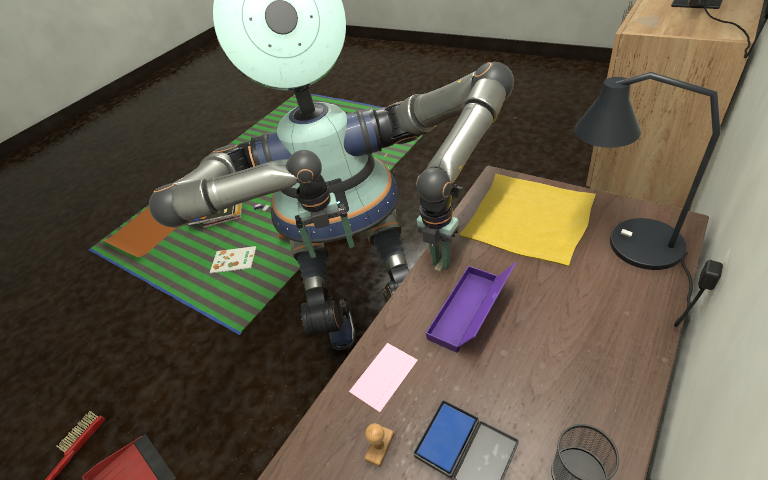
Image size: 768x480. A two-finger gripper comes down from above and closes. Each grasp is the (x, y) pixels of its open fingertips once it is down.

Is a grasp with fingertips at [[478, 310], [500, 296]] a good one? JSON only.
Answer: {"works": false, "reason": "finger_hits_object"}

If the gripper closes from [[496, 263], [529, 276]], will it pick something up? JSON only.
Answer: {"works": false, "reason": "slips"}

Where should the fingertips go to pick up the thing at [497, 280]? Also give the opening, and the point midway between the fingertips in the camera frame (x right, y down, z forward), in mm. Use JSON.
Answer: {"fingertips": [[476, 298], [501, 308]], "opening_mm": 53, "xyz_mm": [209, 126, 919]}

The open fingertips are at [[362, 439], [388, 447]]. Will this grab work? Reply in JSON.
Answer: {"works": true}

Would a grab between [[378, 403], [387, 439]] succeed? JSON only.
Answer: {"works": false, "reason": "finger_hits_object"}

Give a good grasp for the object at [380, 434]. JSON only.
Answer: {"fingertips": [[362, 445], [390, 432]]}

